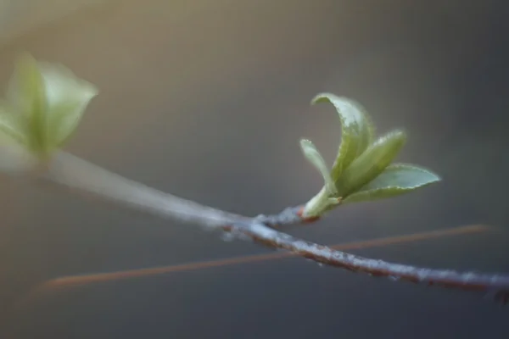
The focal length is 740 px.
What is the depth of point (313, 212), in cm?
13.1
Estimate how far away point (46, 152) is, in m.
0.134
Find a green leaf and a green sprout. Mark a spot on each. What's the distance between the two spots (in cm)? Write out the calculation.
Green leaf: at (30, 99), depth ≈ 13.1 cm
Green sprout: at (361, 163), depth ≈ 13.0 cm
Offset across the image ≈ 6.0 cm
Depth offset = 13.1 − 13.0 = 0.1 cm
Straight-line distance = √(offset across the image² + depth offset²) = √(6.0² + 0.1²) = 6.0 cm
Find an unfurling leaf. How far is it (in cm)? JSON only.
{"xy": [394, 183], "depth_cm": 13.3}
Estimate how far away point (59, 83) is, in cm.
14.1
